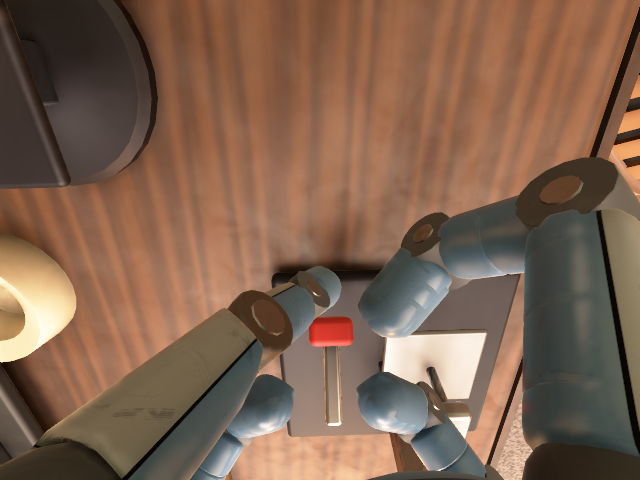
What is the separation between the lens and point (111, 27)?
197 mm

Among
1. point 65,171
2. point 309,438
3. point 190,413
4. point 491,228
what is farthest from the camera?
point 309,438

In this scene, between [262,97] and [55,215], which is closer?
[262,97]

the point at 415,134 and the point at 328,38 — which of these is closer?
the point at 328,38

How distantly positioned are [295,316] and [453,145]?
0.199 m

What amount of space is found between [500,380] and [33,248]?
0.474m

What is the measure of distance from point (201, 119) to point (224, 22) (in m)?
0.064

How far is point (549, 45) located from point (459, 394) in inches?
9.45

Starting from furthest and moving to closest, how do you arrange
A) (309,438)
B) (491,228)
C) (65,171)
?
(309,438)
(65,171)
(491,228)

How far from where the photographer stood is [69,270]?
290 millimetres

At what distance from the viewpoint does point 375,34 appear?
8.44 inches

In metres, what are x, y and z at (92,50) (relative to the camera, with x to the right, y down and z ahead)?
(-0.140, -0.117, 0.201)

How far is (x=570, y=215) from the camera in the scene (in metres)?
0.070

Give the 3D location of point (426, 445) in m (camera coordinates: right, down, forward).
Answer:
(0.045, 0.087, 0.139)

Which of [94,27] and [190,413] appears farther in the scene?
[94,27]

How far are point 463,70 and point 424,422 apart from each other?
219 mm

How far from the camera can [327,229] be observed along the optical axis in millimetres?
276

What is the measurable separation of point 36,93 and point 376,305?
0.179 meters

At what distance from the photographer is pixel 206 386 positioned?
67 mm

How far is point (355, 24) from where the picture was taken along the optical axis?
8.34 inches

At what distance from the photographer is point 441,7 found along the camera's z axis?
0.208 metres

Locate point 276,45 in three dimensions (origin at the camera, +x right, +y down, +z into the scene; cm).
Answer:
(-2.9, -12.9, 21.6)

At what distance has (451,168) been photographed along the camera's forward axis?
255 millimetres
